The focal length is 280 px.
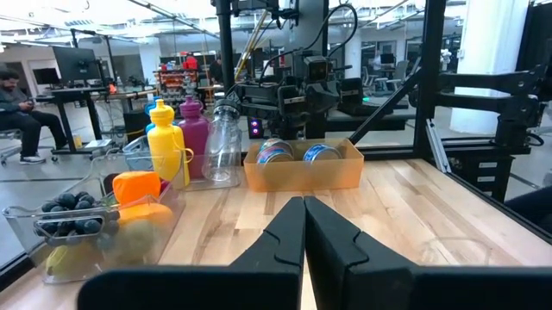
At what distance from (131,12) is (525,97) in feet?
18.205

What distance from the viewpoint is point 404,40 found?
14.394 ft

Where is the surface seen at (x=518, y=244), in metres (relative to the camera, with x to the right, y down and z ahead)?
(0.332, 0.119, 0.381)

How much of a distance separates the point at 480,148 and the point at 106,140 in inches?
198.39

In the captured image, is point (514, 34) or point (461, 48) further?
point (461, 48)

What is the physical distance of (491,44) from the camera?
325.3 centimetres

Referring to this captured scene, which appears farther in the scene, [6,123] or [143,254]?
[6,123]

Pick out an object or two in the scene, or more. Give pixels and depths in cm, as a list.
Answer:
- grapes (71, 213): 31.8 cm
- orange bin (301, 172): 58.0 cm

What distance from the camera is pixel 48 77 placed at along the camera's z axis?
13.934 ft

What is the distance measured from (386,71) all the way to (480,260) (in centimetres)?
466.4

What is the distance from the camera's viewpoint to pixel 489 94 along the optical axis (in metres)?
0.743

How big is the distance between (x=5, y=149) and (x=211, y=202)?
514.4 cm

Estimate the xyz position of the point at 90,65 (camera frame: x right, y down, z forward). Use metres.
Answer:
(-2.775, -1.369, 4.075)

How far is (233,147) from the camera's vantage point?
0.681 metres

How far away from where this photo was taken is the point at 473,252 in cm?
37.1

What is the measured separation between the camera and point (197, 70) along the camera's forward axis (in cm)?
481.1

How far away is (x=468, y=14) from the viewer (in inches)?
134.43

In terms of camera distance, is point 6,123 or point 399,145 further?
point 6,123
